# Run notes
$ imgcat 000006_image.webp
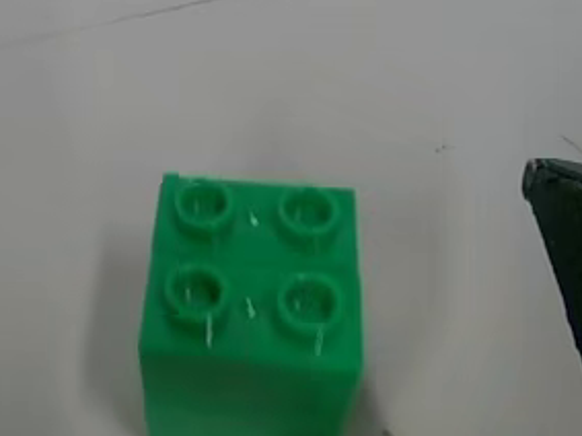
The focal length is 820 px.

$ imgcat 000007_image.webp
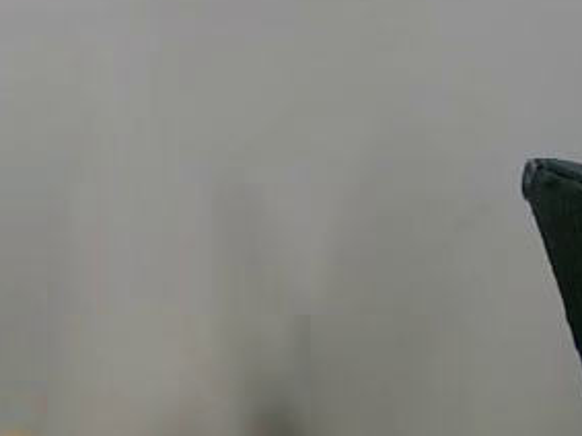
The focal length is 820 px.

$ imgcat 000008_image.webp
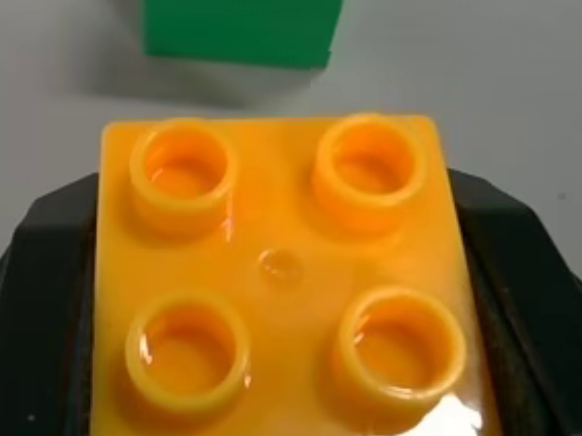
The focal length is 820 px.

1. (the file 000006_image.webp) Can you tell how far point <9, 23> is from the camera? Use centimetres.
21.8 centimeters.
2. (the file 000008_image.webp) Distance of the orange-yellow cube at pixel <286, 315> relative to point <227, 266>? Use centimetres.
0.7 centimeters.
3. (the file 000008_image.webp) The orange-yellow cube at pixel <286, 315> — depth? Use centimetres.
7.3 centimeters.
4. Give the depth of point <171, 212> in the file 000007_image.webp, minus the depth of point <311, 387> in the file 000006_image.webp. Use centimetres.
9.5 centimeters.
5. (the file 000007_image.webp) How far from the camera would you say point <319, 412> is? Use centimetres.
18.1 centimeters.
